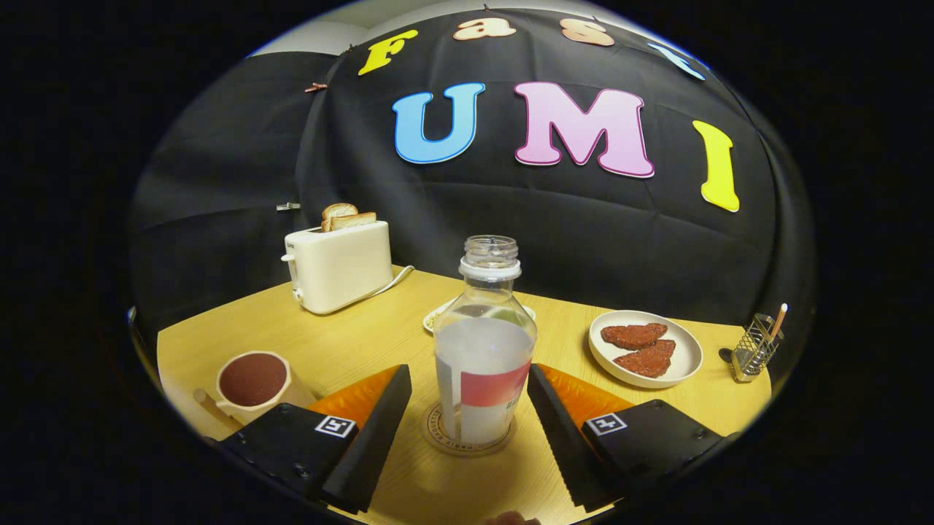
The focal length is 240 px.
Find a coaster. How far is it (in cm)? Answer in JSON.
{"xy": [467, 446], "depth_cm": 14.0}
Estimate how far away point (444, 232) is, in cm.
63.7
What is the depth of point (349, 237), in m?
0.387
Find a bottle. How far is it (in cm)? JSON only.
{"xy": [484, 350], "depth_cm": 10.4}
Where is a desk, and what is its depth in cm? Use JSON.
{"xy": [350, 335], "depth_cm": 32.3}
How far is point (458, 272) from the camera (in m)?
0.656
